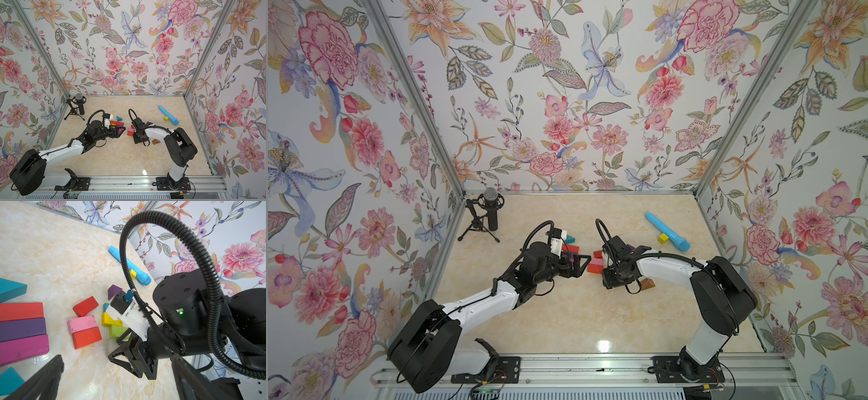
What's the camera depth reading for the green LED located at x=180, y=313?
Approx. 12.7 cm
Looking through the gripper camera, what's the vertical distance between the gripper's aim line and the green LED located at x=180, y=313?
Up: 1.6 cm
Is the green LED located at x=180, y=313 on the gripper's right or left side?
Right
